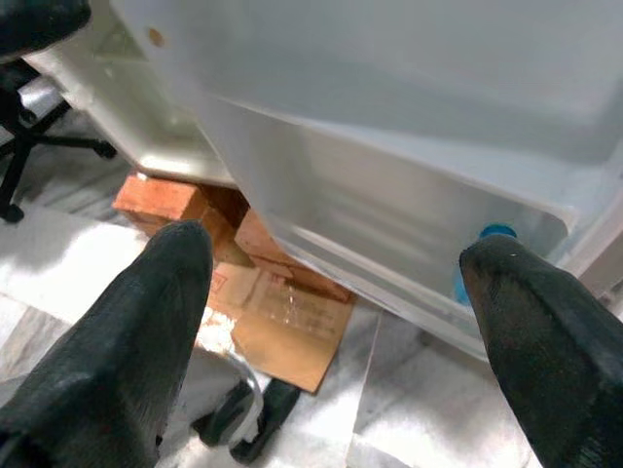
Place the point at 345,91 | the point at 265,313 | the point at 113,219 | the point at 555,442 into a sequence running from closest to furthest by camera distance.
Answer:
1. the point at 555,442
2. the point at 345,91
3. the point at 265,313
4. the point at 113,219

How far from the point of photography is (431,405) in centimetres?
70.9

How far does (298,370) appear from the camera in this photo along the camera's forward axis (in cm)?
77.3

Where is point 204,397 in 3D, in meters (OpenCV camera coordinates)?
(-0.128, 0.203, 0.478)

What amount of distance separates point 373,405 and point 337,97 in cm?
62.8

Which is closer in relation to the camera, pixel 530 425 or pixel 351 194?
pixel 530 425

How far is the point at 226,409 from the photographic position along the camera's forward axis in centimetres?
51.8

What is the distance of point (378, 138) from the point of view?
10.14 inches

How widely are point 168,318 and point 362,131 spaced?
0.22 metres

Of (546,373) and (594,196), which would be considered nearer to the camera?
(546,373)

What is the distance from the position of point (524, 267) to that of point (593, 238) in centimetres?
16.0

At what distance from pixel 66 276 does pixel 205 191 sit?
54.8 cm

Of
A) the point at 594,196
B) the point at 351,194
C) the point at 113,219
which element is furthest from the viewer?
the point at 113,219

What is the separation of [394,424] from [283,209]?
453mm

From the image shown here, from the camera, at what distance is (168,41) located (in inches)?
13.07

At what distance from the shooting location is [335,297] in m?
0.85

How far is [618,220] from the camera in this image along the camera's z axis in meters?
0.19

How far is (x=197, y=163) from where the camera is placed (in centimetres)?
82.9

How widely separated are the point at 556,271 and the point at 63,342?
87mm

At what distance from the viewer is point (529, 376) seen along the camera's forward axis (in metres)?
0.07

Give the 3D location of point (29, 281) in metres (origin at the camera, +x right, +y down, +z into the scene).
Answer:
(-0.817, 0.149, 1.145)

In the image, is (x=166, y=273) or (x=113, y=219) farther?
(x=113, y=219)

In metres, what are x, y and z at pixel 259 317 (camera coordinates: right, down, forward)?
(-0.113, 0.193, 0.875)
